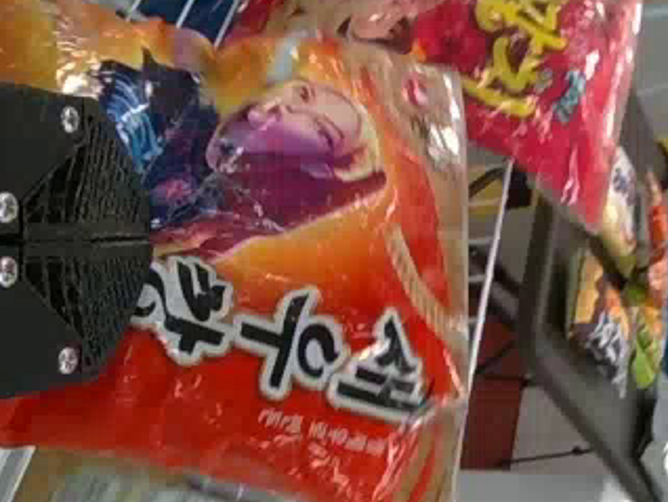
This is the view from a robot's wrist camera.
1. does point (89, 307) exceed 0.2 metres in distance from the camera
Nope
